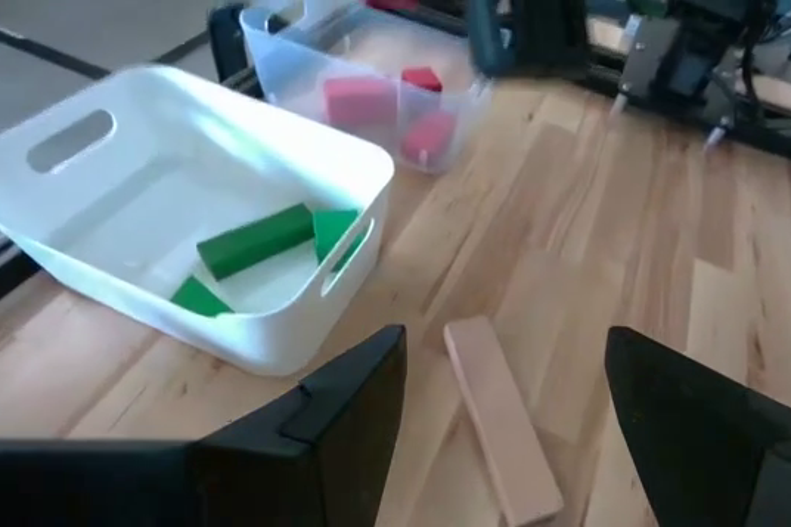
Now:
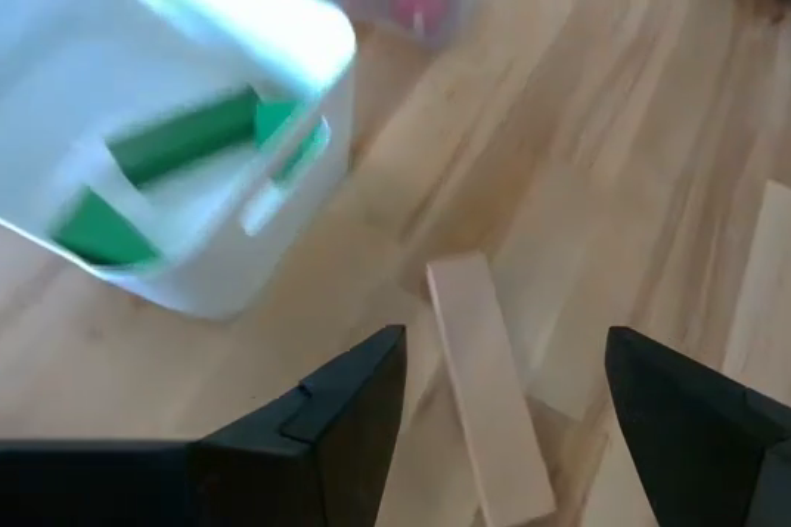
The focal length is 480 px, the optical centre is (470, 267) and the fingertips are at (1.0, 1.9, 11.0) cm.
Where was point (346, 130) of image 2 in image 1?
[380, 232]
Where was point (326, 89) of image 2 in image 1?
[379, 198]
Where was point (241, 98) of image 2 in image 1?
[297, 211]
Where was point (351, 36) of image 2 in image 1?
[391, 162]
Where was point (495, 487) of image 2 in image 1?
[513, 489]
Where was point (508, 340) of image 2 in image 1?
[513, 380]
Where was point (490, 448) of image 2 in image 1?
[507, 462]
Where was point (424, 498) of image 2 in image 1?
[455, 508]
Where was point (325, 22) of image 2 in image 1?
[372, 156]
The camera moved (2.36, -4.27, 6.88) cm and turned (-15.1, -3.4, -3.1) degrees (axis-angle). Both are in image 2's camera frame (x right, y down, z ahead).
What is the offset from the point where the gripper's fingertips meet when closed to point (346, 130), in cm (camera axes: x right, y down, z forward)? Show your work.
In image 1: (380, 232)
Lens distortion: small
Corrected for the turn = (380, 232) rotated by (15.1, 3.4, 3.1) degrees = (411, 96)
Shift in x = 411 - 346 = 65 px
Pixels from centre = 411 - 470 = -59 px
Depth = (focal length · move right - pixels from centre · move ahead) / shift = (480 · 2.36 - (-59) · 6.88) / 65 = (1132.8 - (-405.92)) / 65 = 1538.72 / 65 = 23.7 cm
Right of the camera = (x - centre x) · depth / focal length = (346 - 470) · 23.7 / 480 = -6.1 cm
Down from the camera = (y - centre y) · depth / focal length = (130 - 267) · 23.7 / 480 = -6.8 cm
Offset = (right, down, depth) - fingertips = (-6.1, -6.8, 23.7) - (1.0, 1.9, 11.0) = (-7.1, -8.7, 12.7) cm
Between the fingers? no
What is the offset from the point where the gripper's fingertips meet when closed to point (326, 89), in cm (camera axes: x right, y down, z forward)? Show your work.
In image 1: (379, 198)
Lens distortion: small
Corrected for the turn = (379, 198) rotated by (15.1, 3.4, 3.1) degrees = (410, 57)
Shift in x = 410 - 326 = 84 px
Pixels from centre = 410 - 470 = -60 px
Depth = (focal length · move right - pixels from centre · move ahead) / shift = (480 · 2.36 - (-60) · 6.88) / 84 = (1132.8 - (-412.8)) / 84 = 1545.6 / 84 = 18.4 cm
Right of the camera = (x - centre x) · depth / focal length = (326 - 470) · 18.4 / 480 = -5.5 cm
Down from the camera = (y - centre y) · depth / focal length = (89 - 267) · 18.4 / 480 = -6.8 cm
Offset = (right, down, depth) - fingertips = (-5.5, -6.8, 18.4) - (1.0, 1.9, 11.0) = (-6.5, -8.7, 7.4) cm
Between the fingers? no
